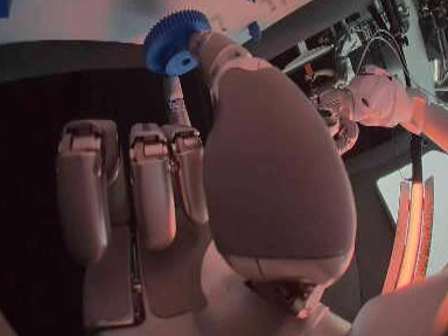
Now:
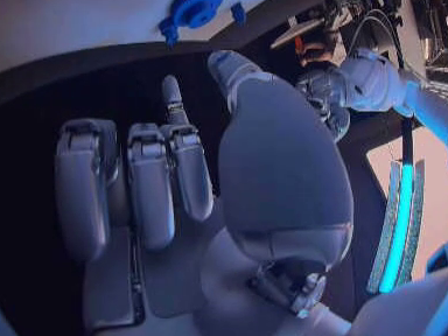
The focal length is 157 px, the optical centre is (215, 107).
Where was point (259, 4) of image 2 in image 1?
[273, 23]
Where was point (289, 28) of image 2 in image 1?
[300, 54]
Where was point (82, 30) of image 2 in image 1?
[123, 23]
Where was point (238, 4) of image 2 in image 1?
[255, 22]
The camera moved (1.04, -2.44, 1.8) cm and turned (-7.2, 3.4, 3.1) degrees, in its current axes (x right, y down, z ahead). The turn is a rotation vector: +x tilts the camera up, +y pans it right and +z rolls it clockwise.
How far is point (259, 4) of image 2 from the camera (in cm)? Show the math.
Match in image 1: (273, 23)
Lens distortion: too large to triangulate
Depth ≈ 26.1 cm
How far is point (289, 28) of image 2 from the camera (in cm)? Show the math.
Match in image 1: (300, 54)
Lens distortion: too large to triangulate
Depth ≈ 139.1 cm
